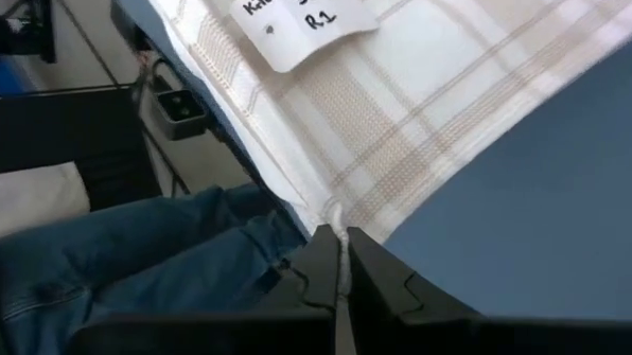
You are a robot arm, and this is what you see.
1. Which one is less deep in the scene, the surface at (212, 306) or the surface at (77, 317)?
The surface at (77, 317).
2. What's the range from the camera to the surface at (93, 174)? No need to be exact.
Roughly 2.2 m.
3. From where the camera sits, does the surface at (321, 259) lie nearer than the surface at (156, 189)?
Yep.
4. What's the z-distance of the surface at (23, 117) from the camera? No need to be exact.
Roughly 2.1 m.
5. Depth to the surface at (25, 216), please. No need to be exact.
Roughly 1.8 m.
